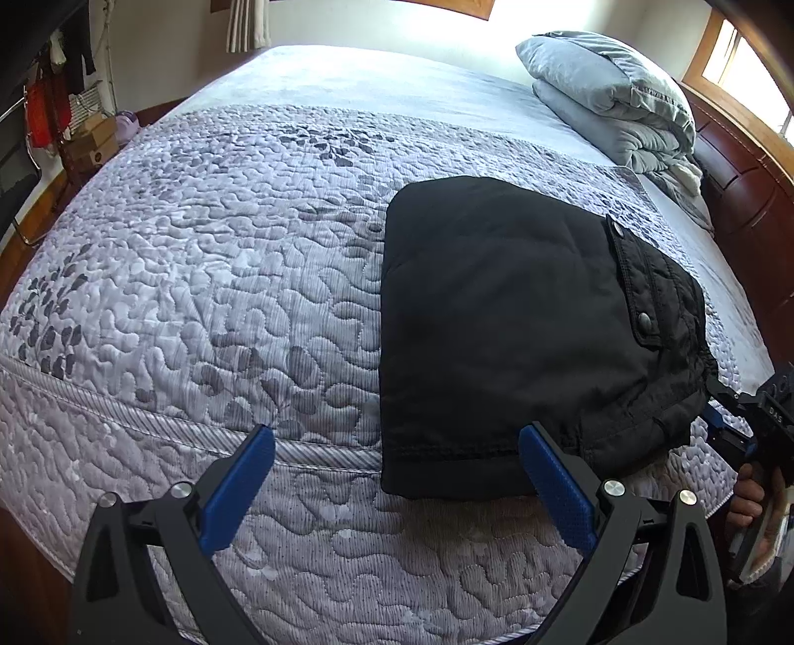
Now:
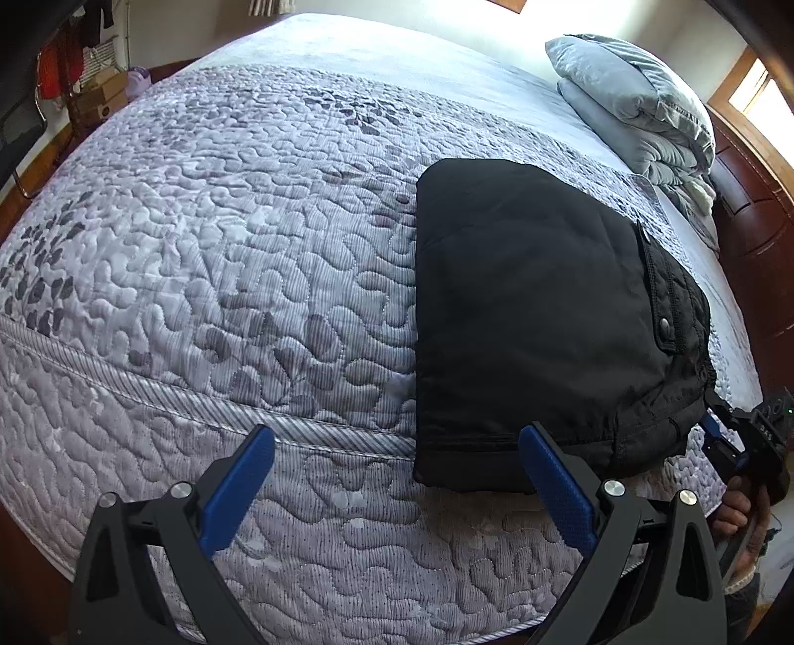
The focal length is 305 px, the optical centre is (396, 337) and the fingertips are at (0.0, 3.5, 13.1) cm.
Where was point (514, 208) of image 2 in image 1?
[467, 225]
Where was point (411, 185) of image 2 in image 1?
[383, 212]
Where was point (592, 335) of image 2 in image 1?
[552, 340]
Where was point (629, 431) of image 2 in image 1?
[598, 436]
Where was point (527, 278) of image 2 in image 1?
[480, 292]
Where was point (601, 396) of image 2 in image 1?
[558, 403]
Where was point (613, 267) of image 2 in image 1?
[578, 268]
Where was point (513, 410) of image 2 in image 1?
[462, 422]
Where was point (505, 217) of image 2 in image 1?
[458, 236]
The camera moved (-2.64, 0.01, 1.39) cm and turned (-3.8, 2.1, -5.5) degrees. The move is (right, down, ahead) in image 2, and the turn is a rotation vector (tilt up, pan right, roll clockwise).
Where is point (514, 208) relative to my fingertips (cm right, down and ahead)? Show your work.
Same point in image 1: (467, 225)
Lens distortion: too large to triangulate
Estimated depth: about 18.6 cm
Right of the camera: about 8.1 cm
Down from the camera: about -9.0 cm
Offset = (right, down, depth) - fingertips = (8.1, -9.0, 18.6) - (0.0, 3.5, 13.1) = (8.1, -12.5, 5.5) cm
Is that point where the fingertips would close? no
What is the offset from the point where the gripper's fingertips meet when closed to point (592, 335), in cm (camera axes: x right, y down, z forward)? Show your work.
Same point in image 1: (552, 340)
Lens distortion: too large to triangulate
Estimated depth: about 15.4 cm
Right of the camera: about 11.6 cm
Down from the camera: about -0.2 cm
Offset = (right, down, depth) - fingertips = (11.6, -0.2, 15.4) - (0.0, 3.5, 13.1) = (11.6, -3.7, 2.3) cm
Is that point where the fingertips would close? no
